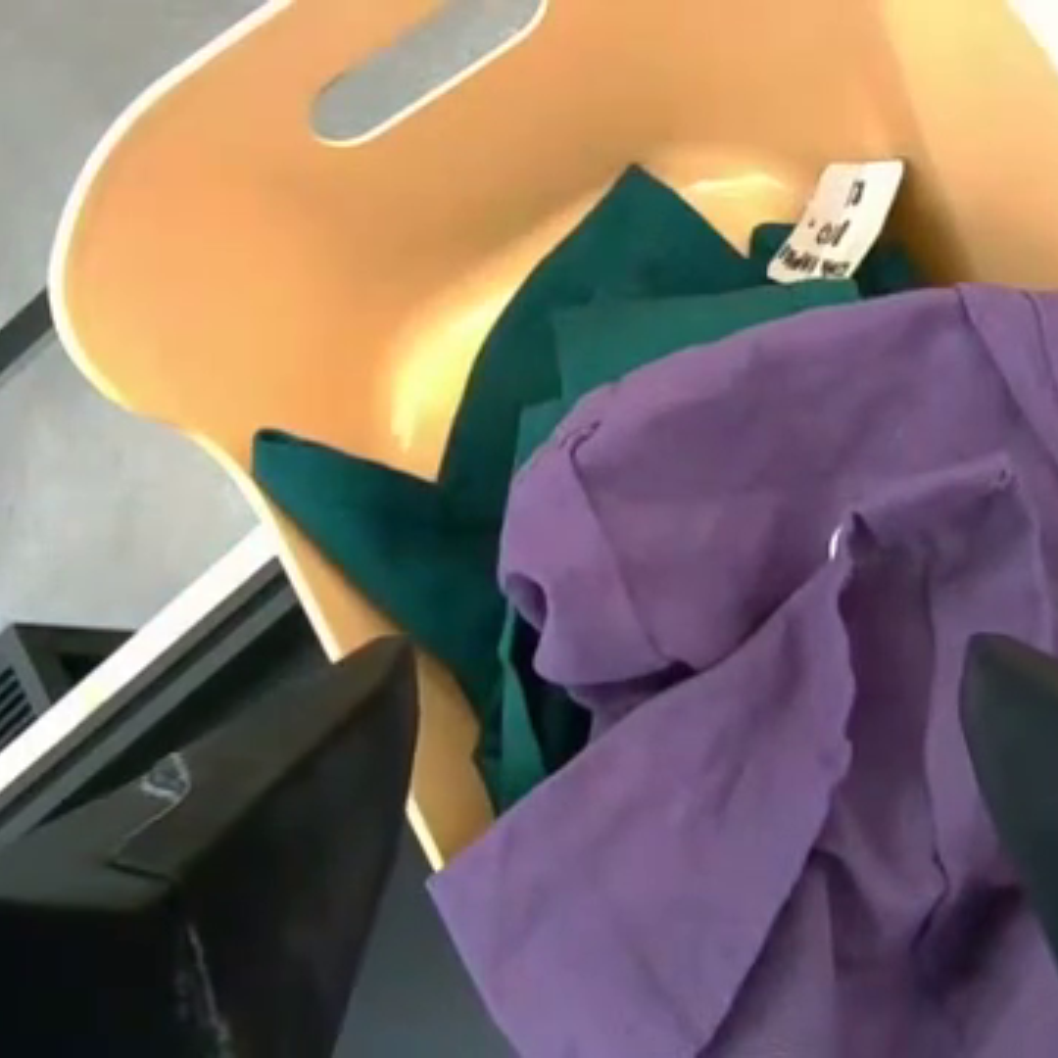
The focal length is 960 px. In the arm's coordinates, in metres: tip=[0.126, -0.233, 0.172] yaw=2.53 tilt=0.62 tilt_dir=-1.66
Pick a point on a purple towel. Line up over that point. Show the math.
Purple towel: pixel (862, 677)
Spot straight below the gripper: (807, 692)
Error right in the image ≈ 0.010 m
Error up in the image ≈ 0.003 m
Image right, in the arm's axes = (cos(yaw), sin(yaw)) = (cos(2.53), sin(2.53)) = (-0.819, 0.574)
Image up, in the arm's axes = (-sin(yaw), cos(yaw)) = (-0.574, -0.819)
Move = error right × image right + error up × image up = 0.010 × (-0.819, 0.574) + 0.003 × (-0.574, -0.819) = (-0.010, 0.003) m
Target = tip + move = (0.126, -0.233) + (-0.010, 0.003) = (0.116, -0.230) m
Distance to move = √((-0.010)² + 0.003²) = 0.010 m
Lined up before the move (within 0.02 m)? 0.010 < 0.02, so yes
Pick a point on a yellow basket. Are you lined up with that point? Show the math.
Yellow basket: pixel (186, 265)
Spot straight below the gripper: (807, 692)
Error right in the image ≈ -0.134 m
Error up in the image ≈ 0.095 m
Image right, in the arm's axes = (cos(yaw), sin(yaw)) = (cos(2.53), sin(2.53)) = (-0.819, 0.574)
Image up, in the arm's axes = (-sin(yaw), cos(yaw)) = (-0.574, -0.819)
Move = error right × image right + error up × image up = -0.134 × (-0.819, 0.574) + 0.095 × (-0.574, -0.819) = (0.055, -0.155) m
Target = tip + move = (0.126, -0.233) + (0.055, -0.155) = (0.181, -0.388) m
Distance to move = √(0.055² + (-0.155)²) = 0.164 m
Lined up (within 0.02 m)? 0.164 ≥ 0.02, so no
